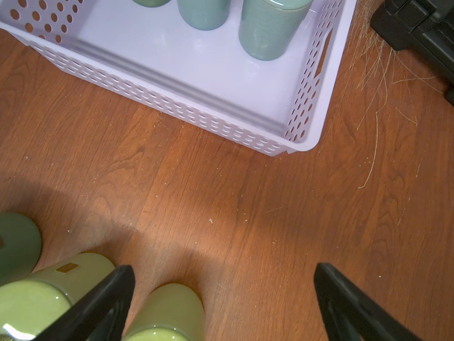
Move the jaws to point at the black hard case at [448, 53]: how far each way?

Right: 297 mm, then up: 102 mm.

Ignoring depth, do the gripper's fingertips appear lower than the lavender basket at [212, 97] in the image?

Yes.

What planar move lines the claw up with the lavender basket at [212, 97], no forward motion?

Left: 22 mm, then up: 51 mm.

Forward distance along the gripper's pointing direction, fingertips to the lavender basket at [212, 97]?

216 mm.

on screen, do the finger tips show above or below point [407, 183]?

Below.

